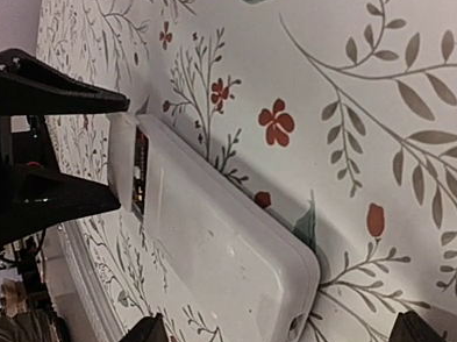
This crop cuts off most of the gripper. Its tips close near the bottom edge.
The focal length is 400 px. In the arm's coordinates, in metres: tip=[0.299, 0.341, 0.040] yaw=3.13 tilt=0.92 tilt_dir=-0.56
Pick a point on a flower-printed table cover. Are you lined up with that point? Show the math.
Flower-printed table cover: at (391, 41)
Spot straight below the gripper: (351, 300)
Gap right in the image ≈ 0.017 m
Gap up in the image ≈ 0.075 m
Image right, in the arm's axes = (cos(yaw), sin(yaw)) = (cos(3.13), sin(3.13)) = (-1.000, 0.012)
Image up, in the arm's axes = (-sin(yaw), cos(yaw)) = (-0.012, -1.000)
Move = gap right × image right + gap up × image up = 0.017 × (-1.000, 0.012) + 0.075 × (-0.012, -1.000) = (-0.018, -0.075) m
New position = tip + move = (0.299, 0.341) + (-0.018, -0.075) = (0.281, 0.266) m
Length of the move = √((-0.018)² + (-0.075)²) = 0.077 m
Lined up (within 0.02 m)? 0.077 ≥ 0.02, so no
